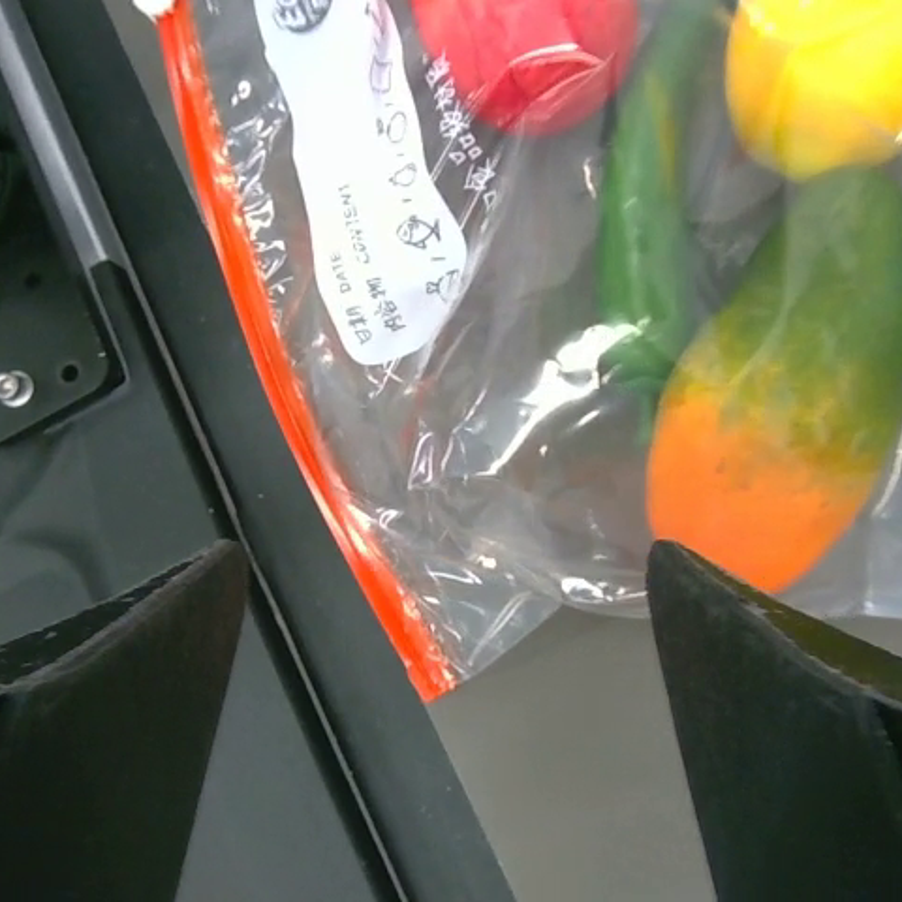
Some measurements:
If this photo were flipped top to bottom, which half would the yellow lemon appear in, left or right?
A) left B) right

B)

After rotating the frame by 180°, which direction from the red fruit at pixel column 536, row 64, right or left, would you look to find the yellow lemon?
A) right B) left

B)

